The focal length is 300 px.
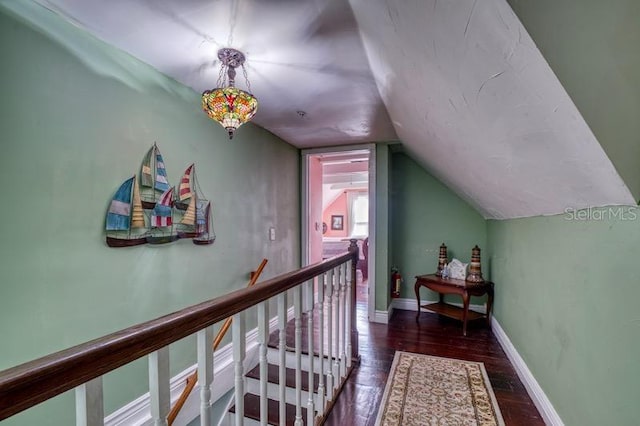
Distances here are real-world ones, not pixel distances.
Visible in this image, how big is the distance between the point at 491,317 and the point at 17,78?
4204mm

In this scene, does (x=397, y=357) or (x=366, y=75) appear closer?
(x=366, y=75)

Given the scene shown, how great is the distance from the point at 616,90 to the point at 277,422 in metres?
2.40

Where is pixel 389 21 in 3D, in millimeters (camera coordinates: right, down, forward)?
(289, -797, 1238)

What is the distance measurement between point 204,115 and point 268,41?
0.95 metres

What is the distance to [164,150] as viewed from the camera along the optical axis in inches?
75.9

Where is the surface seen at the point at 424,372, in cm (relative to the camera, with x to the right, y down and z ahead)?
(83, 126, 235)

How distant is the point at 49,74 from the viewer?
1.36 meters

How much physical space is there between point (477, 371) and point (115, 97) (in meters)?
3.13

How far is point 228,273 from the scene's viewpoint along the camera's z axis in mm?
2514

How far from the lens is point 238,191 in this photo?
2629 millimetres

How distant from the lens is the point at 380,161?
11.7ft

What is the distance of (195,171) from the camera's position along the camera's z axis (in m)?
2.16

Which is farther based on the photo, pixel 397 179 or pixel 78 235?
pixel 397 179

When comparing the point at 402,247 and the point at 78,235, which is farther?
the point at 402,247

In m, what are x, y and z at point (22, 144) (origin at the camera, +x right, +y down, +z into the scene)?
(-1.27, -0.29, 1.27)

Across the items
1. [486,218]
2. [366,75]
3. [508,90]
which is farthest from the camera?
[486,218]

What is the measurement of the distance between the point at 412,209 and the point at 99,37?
11.8 feet

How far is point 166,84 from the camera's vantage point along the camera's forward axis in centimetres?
195

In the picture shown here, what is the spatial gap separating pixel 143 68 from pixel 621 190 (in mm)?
2362

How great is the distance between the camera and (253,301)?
1.04 meters

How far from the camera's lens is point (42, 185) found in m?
1.34

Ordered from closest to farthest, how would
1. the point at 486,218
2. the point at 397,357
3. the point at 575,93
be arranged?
the point at 575,93 < the point at 397,357 < the point at 486,218
